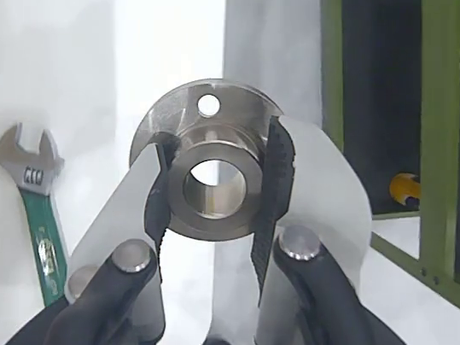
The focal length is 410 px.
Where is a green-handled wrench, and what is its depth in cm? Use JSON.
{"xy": [32, 171], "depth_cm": 27.5}
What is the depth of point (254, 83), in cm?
88.5
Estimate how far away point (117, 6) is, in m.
0.272
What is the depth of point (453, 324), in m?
1.020
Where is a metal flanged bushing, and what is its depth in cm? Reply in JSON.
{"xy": [206, 118], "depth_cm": 13.3}
